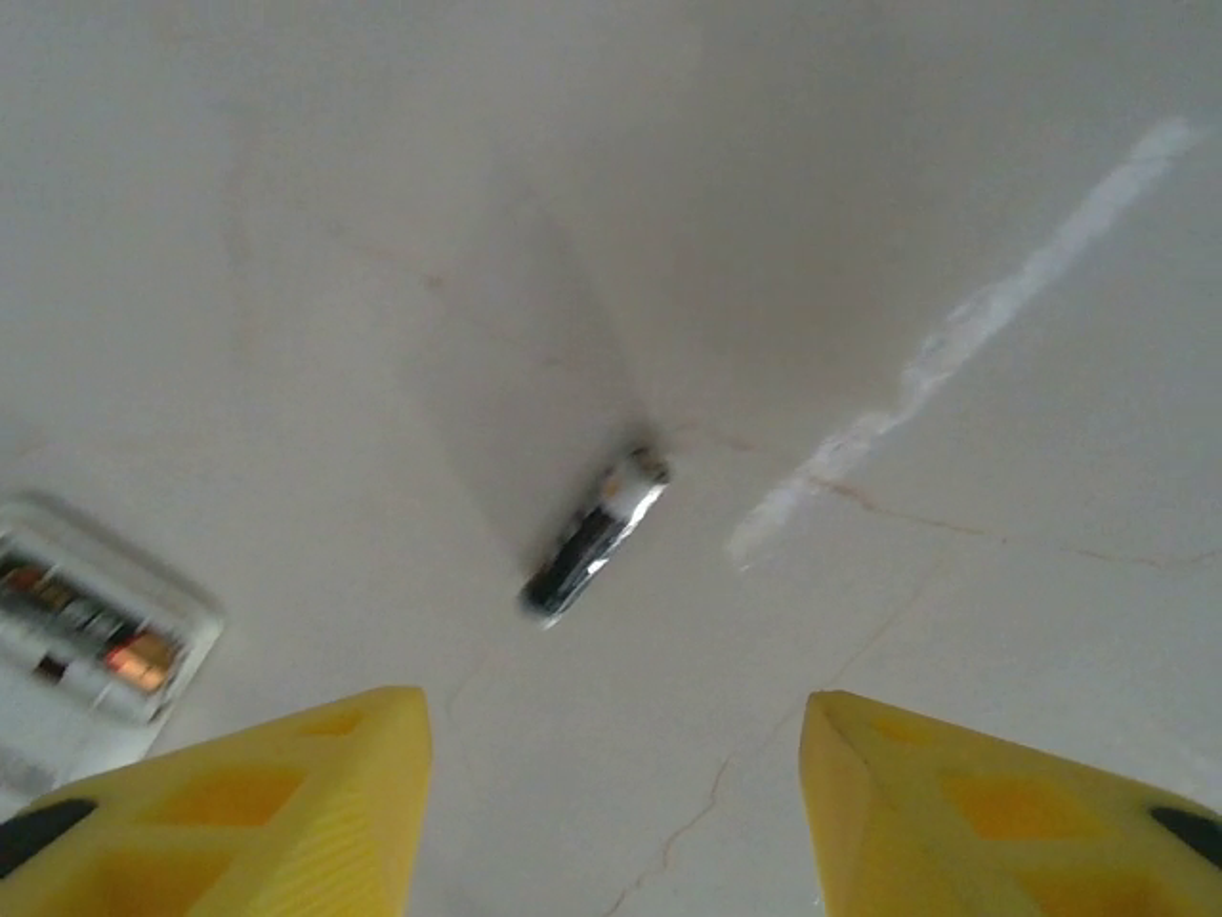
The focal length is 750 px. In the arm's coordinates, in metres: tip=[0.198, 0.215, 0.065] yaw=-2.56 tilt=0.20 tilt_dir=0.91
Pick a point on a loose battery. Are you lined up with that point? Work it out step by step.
Loose battery: pixel (596, 533)
Where the gripper would land: (670, 509)
Gap right in the picture ≈ -0.014 m
Gap up in the picture ≈ -0.004 m
Picture right, in the arm's axes = (cos(yaw), sin(yaw)) = (cos(-2.56), sin(-2.56)) = (-0.836, -0.549)
Picture up, in the arm's axes = (-sin(yaw), cos(yaw)) = (0.549, -0.836)
Move = gap right × picture right + gap up × picture up = -0.014 × (-0.836, -0.549) + (-0.004) × (0.549, -0.836) = (0.010, 0.011) m
New position = tip + move = (0.198, 0.215) + (0.010, 0.011) = (0.208, 0.226) m
Distance to move = √(0.010² + 0.011²) = 0.015 m
Lined up (within 0.02 m)? 0.015 < 0.02, so yes
